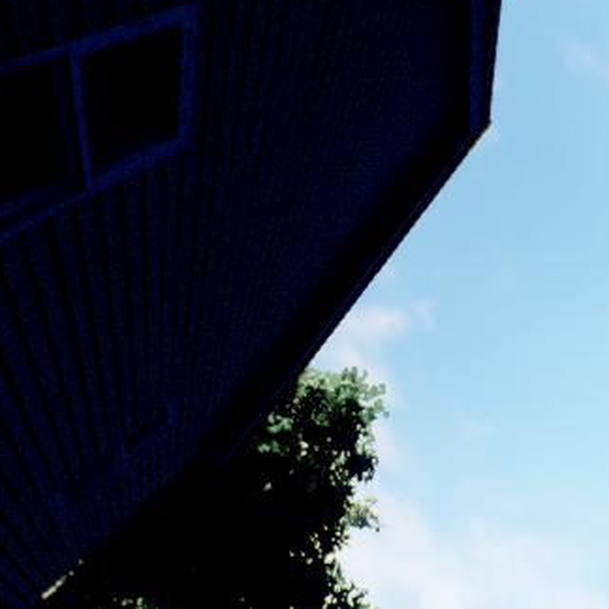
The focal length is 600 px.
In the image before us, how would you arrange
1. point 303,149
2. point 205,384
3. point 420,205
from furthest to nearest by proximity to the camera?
1. point 420,205
2. point 205,384
3. point 303,149

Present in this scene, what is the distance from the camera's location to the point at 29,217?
140 inches

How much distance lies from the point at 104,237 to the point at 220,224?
131cm

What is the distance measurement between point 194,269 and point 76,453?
7.68 feet

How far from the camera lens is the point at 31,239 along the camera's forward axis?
3694 mm

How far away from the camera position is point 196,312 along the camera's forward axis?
6238 millimetres

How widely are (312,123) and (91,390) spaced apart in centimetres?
307

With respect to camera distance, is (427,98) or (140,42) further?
(140,42)

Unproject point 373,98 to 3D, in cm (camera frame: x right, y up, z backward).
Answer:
(71, 207, -598)

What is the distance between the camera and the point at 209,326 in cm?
676

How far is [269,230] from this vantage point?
246 inches

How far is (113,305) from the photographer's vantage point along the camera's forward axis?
16.1ft

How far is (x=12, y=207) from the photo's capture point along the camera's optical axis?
3.51 metres

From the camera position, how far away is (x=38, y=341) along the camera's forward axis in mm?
4462

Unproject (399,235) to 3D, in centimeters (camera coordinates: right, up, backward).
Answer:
(146, 104, -894)

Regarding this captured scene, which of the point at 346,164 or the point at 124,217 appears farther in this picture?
the point at 346,164

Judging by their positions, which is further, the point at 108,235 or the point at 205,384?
the point at 205,384

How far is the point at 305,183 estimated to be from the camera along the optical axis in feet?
20.1

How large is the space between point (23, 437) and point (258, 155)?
3001 millimetres

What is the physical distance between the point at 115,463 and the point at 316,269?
3.51 m

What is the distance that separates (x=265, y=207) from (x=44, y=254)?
2364mm

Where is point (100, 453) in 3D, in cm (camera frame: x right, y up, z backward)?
(-216, -161, -685)

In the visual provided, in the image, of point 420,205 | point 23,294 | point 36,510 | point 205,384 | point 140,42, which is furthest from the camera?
point 140,42
